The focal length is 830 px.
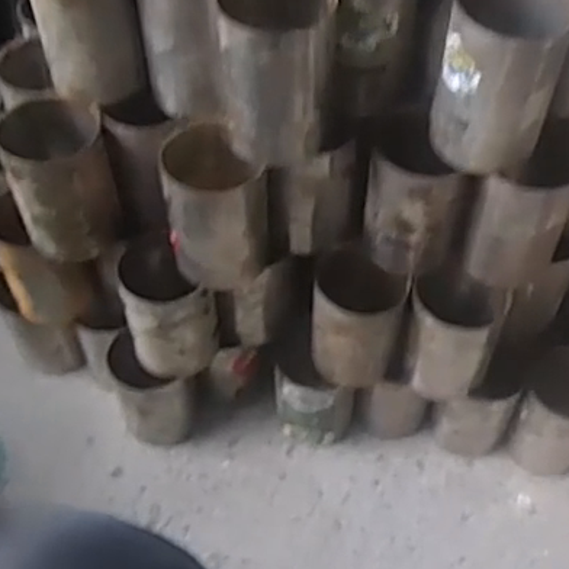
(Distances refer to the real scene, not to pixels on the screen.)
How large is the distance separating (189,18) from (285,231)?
21.6 cm

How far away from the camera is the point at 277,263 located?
825 millimetres

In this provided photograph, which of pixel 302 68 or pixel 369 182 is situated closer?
pixel 302 68

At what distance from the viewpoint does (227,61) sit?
0.647 meters

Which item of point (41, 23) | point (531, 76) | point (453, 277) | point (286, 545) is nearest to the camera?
point (531, 76)

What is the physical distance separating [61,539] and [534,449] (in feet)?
2.075

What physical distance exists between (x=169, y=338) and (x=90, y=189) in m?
0.157

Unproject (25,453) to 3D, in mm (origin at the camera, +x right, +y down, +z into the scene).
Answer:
(-299, 196, 957)

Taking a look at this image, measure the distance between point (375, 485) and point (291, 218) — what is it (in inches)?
13.30

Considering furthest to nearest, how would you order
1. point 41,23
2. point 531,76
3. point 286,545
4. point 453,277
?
1. point 286,545
2. point 453,277
3. point 41,23
4. point 531,76

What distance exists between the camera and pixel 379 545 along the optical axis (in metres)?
0.893

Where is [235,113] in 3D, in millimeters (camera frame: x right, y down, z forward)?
(-40, -139, 688)

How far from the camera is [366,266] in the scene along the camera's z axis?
79.0 cm

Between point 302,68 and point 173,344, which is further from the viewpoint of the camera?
point 173,344

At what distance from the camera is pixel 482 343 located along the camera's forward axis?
2.658 ft

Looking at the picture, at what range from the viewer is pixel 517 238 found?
2.460ft

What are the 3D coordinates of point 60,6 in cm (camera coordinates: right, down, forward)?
(-17.8, -22.1, 67.7)

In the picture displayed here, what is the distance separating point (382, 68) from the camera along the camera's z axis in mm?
711

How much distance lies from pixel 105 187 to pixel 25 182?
0.248 feet

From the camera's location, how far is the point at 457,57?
2.108 feet

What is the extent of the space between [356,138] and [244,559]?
46.3 cm

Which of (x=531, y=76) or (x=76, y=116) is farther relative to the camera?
(x=76, y=116)

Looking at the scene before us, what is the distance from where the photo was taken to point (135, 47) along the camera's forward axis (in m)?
0.731
